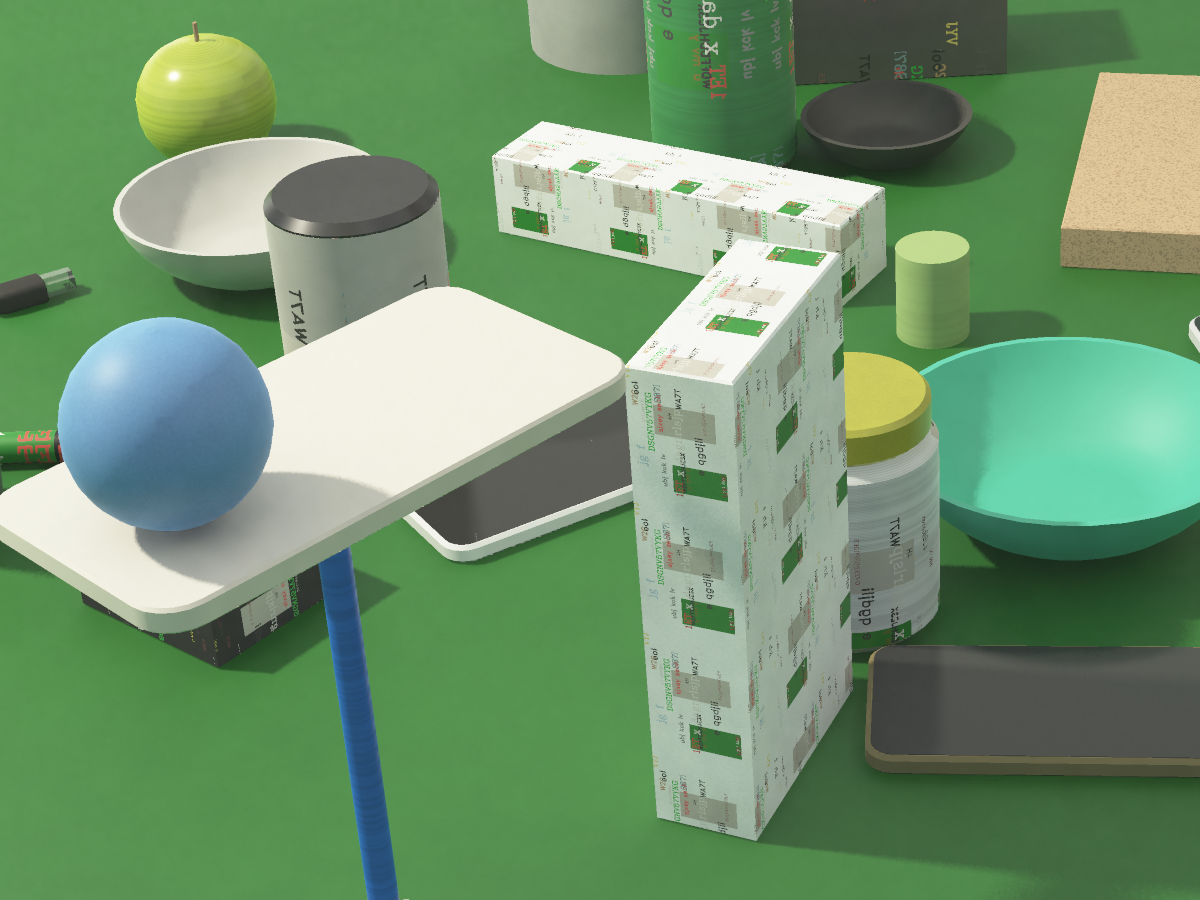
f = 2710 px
- What distance is the box seen at (679, 203) from the camera at, in centimeters? Roughly is fine.
- About 127 centimetres
- At what distance from the camera does the bowl seen at (1067, 445) appear, in centimeters? Roughly is fine.
- About 112 centimetres
- Pixel (786, 303) and the ball seen at (165, 424): which is further from the camera?
- Pixel (786, 303)
